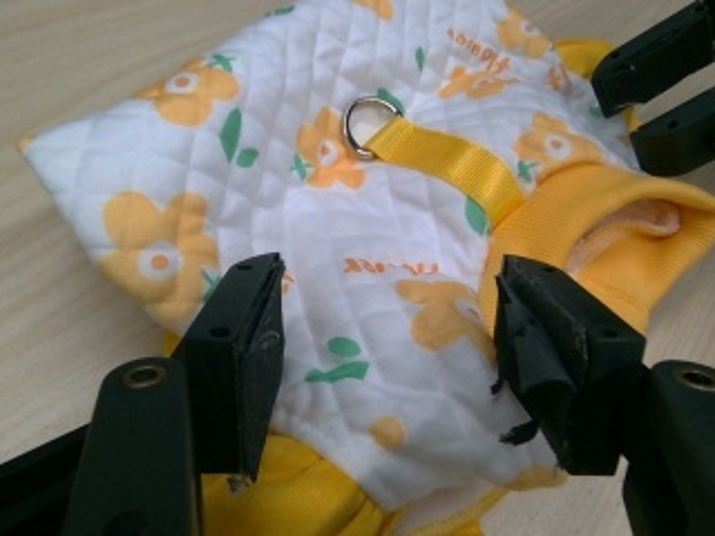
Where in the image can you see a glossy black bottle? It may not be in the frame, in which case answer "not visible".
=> not visible
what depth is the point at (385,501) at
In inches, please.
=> 3.3
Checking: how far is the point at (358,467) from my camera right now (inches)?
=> 3.2
